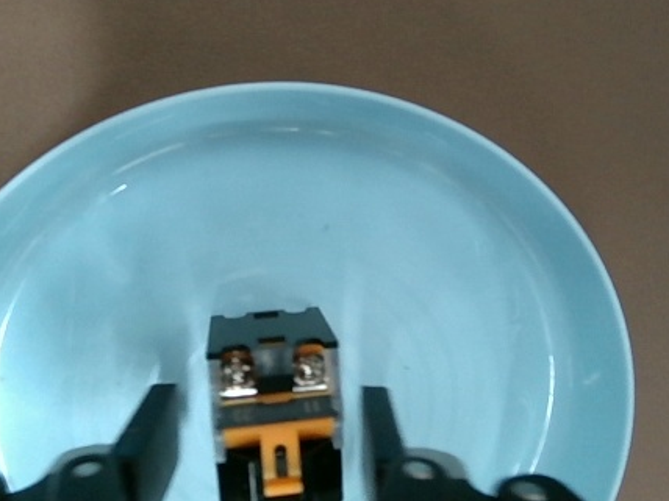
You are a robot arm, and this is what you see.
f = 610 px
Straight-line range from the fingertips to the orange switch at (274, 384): 42 mm.
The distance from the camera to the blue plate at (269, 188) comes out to 150 mm.
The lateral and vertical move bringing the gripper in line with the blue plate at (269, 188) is 2 mm to the right and 69 mm up.
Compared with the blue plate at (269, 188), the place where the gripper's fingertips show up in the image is lower.
